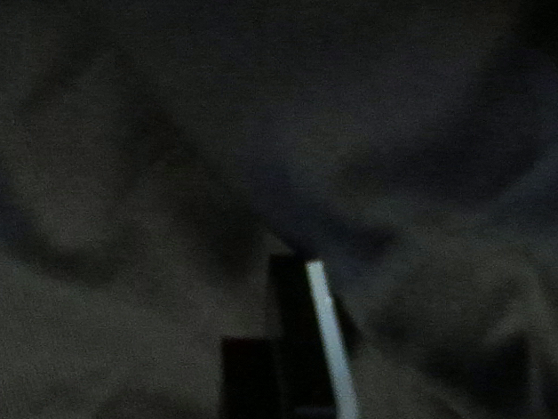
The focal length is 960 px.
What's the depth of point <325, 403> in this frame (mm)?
Close to 108 millimetres.
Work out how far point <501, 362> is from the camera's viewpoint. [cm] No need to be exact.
About 19 centimetres.
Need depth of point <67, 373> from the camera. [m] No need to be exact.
About 0.16 metres.
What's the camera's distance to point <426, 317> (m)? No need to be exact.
It's about 0.18 metres away.
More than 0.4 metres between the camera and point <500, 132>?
No
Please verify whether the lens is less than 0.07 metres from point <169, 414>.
No
